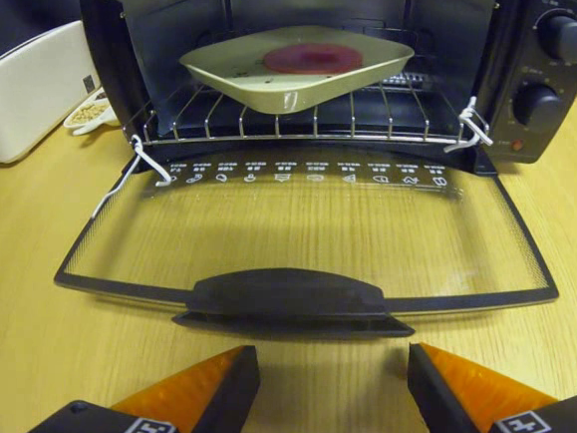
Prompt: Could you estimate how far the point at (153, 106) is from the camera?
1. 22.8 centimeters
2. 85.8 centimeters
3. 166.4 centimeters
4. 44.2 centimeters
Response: 1

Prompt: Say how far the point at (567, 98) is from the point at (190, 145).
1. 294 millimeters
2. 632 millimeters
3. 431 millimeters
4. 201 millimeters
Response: 1

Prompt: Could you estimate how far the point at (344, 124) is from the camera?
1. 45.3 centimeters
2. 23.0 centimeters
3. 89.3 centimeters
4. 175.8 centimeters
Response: 2

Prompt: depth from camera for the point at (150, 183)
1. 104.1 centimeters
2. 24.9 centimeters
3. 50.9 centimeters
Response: 2

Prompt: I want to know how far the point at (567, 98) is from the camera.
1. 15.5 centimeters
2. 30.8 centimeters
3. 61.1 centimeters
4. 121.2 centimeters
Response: 1

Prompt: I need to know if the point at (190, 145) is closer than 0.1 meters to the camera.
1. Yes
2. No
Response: 2

